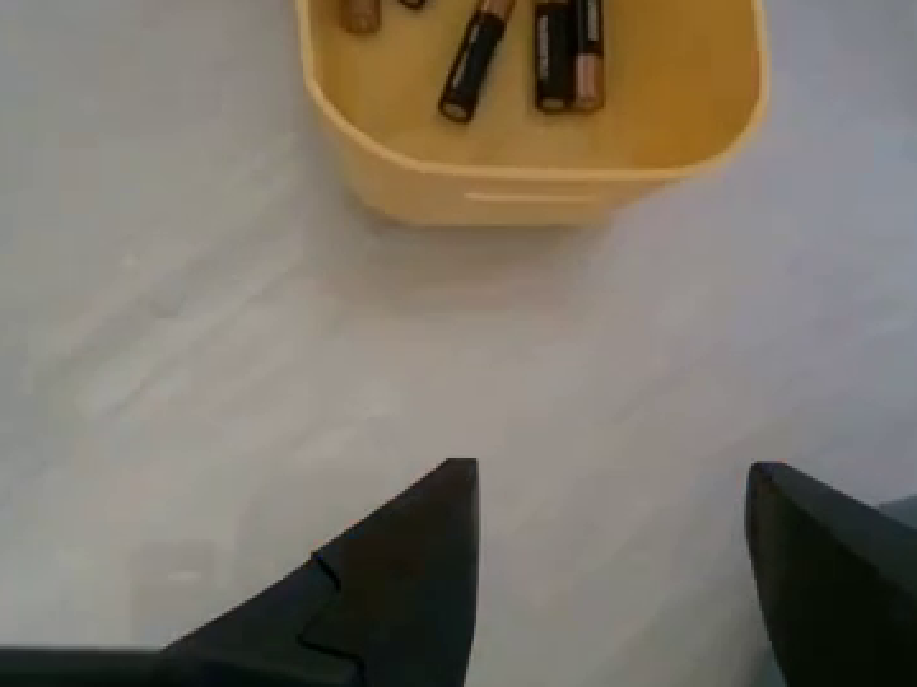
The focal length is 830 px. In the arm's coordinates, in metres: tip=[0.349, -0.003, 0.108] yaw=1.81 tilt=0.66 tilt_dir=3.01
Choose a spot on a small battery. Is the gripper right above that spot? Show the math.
Small battery: at (554, 41)
Where the gripper would land: (439, 533)
Error right in the image ≈ 0.026 m
Error up in the image ≈ 0.137 m
Image right, in the arm's axes = (cos(yaw), sin(yaw)) = (cos(1.81), sin(1.81)) = (-0.237, 0.972)
Image up, in the arm's axes = (-sin(yaw), cos(yaw)) = (-0.972, -0.237)
Move = error right × image right + error up × image up = 0.026 × (-0.237, 0.972) + 0.137 × (-0.972, -0.237) = (-0.139, -0.007) m
Goal = tip + move = (0.349, -0.003) + (-0.139, -0.007) = (0.210, -0.010) m
Length of the move = √((-0.139)² + (-0.007)²) = 0.139 m
Lined up (within 0.02 m)? 0.139 ≥ 0.02, so no
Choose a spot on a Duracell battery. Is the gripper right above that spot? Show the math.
Duracell battery: at (487, 26)
Where the gripper would land: (439, 533)
Error right in the image ≈ 0.007 m
Error up in the image ≈ 0.137 m
Image right, in the arm's axes = (cos(yaw), sin(yaw)) = (cos(1.81), sin(1.81)) = (-0.237, 0.972)
Image up, in the arm's axes = (-sin(yaw), cos(yaw)) = (-0.972, -0.237)
Move = error right × image right + error up × image up = 0.007 × (-0.237, 0.972) + 0.137 × (-0.972, -0.237) = (-0.135, -0.026) m
Goal = tip + move = (0.349, -0.003) + (-0.135, -0.026) = (0.214, -0.029) m
Length of the move = √((-0.135)² + (-0.026)²) = 0.137 m
Lined up (within 0.02 m)? 0.137 ≥ 0.02, so no
